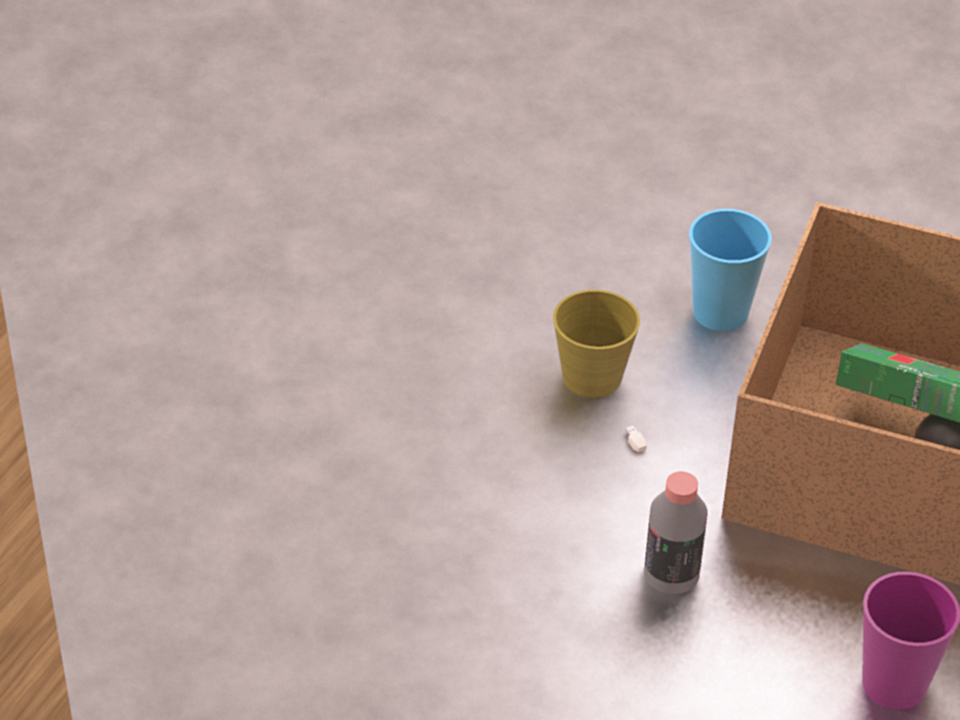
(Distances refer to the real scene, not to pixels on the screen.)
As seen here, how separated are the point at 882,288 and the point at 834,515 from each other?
29.8cm

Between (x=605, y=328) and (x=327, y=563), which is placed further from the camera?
(x=605, y=328)

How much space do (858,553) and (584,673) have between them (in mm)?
307

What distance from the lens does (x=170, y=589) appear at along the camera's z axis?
2202 mm

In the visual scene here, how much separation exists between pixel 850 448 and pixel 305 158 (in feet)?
2.659

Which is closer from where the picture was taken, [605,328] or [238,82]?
[605,328]

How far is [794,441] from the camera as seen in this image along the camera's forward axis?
7.141ft

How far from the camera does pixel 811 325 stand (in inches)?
97.38

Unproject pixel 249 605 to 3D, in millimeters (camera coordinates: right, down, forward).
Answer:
(-217, 231, 2190)

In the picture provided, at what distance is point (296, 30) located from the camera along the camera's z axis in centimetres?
284.7

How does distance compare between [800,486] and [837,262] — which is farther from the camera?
[837,262]

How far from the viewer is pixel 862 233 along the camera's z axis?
2.367 m

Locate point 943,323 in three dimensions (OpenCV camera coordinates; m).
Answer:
(0.480, -0.038, 2.408)

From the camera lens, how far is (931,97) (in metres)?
2.775

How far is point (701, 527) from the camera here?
2.158m

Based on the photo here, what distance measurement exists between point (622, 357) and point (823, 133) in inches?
20.34

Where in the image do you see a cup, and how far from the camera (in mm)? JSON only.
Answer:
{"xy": [910, 621], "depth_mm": 2124}

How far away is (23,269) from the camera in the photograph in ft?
8.278
